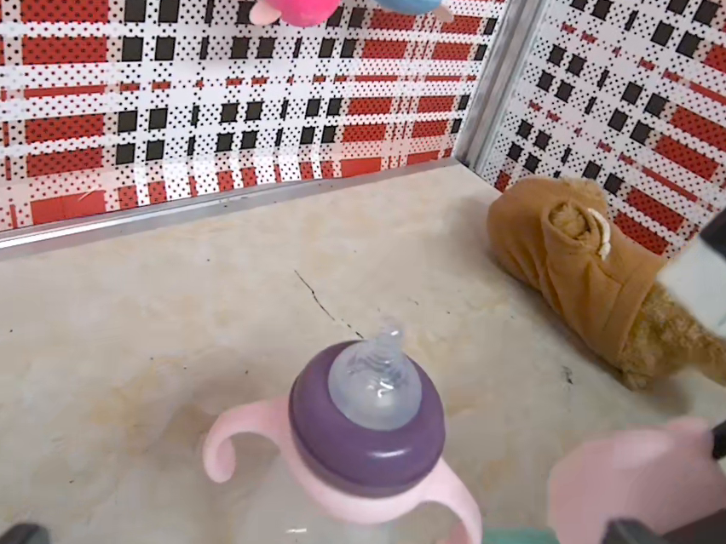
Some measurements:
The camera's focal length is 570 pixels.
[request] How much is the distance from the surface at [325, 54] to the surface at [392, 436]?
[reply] Estimated: 49.5 centimetres.
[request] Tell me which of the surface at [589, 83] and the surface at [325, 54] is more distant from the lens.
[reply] I think the surface at [589, 83].
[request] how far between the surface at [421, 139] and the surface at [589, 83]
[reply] Looks like 22.5 centimetres.
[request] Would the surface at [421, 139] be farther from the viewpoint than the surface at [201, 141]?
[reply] yes
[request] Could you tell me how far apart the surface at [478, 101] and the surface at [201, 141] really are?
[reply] 42.7 centimetres or so.
